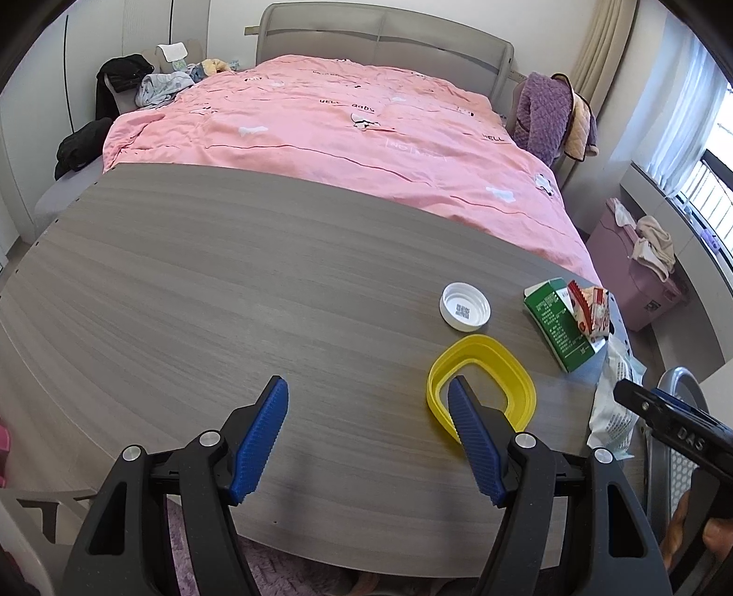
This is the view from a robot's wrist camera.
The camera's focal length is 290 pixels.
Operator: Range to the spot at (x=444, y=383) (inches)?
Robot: 6.9 in.
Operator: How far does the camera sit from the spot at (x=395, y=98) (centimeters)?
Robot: About 106.8 cm from the camera.
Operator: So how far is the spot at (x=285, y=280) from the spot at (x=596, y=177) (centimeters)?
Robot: About 213.7 cm.
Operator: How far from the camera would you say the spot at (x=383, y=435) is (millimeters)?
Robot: Roughly 150 mm from the viewpoint.
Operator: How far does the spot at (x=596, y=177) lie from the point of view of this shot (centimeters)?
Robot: It's 135.2 cm away.
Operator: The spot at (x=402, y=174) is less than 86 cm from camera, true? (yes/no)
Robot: yes
